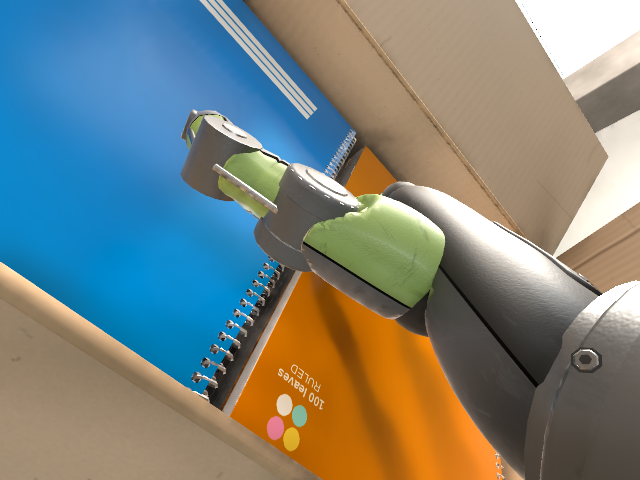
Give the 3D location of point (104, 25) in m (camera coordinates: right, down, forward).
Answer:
(-0.112, -0.111, 0.169)

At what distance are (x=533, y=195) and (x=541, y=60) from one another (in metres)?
0.146

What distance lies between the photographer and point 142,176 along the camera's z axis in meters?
0.148

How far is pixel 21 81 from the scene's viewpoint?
130mm

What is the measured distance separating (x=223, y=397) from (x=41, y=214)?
10.0 cm

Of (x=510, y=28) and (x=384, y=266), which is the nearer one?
(x=384, y=266)

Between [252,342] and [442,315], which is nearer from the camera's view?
[442,315]

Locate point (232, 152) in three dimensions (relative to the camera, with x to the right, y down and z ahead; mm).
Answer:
(-24, -24, 88)

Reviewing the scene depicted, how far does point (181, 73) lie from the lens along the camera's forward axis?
192mm

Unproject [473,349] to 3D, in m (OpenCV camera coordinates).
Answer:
(0.030, 0.022, 0.065)

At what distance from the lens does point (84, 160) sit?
134 mm

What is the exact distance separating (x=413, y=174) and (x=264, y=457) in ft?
0.997

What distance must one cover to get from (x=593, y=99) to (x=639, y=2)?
291.2 centimetres

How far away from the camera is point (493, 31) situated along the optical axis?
1.054ft

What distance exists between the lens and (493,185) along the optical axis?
0.319 metres

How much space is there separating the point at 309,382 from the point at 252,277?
0.059m

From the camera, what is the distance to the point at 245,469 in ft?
0.215

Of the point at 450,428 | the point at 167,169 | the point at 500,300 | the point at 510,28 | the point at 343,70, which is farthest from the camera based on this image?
the point at 510,28

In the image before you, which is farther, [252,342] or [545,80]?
[545,80]

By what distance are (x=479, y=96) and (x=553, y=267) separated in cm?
29.7

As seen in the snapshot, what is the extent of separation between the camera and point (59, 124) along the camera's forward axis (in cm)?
13.3

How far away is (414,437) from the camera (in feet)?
0.633

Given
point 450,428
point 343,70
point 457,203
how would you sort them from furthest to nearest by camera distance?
1. point 343,70
2. point 450,428
3. point 457,203
